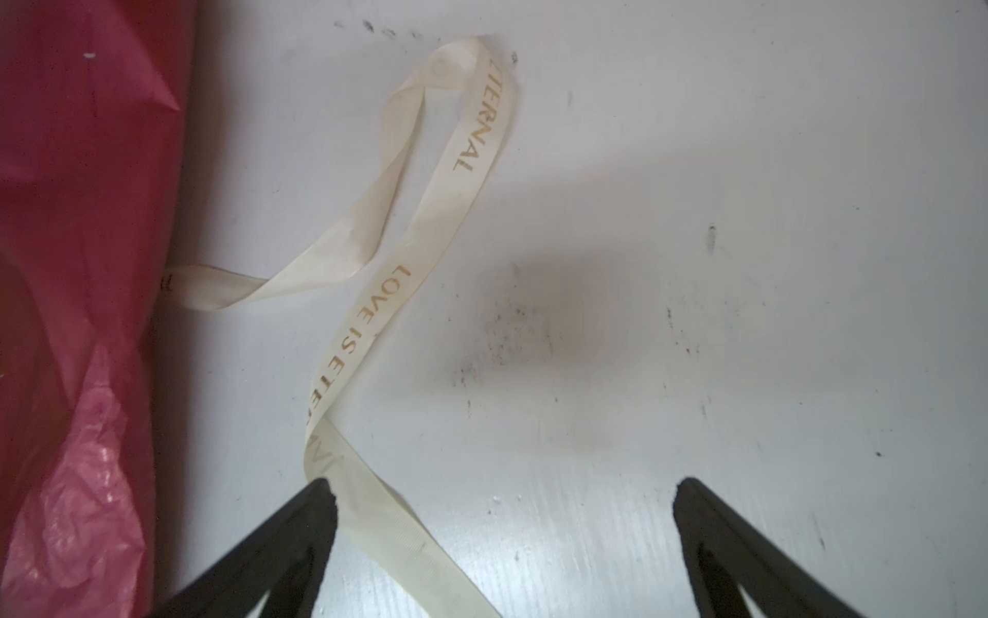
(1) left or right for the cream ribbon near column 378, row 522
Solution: left
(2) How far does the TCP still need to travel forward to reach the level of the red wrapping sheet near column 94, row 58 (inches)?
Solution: 5.0
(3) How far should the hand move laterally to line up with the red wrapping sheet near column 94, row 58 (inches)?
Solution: left by 7.3
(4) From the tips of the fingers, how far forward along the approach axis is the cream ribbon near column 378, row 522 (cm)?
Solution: 4.5
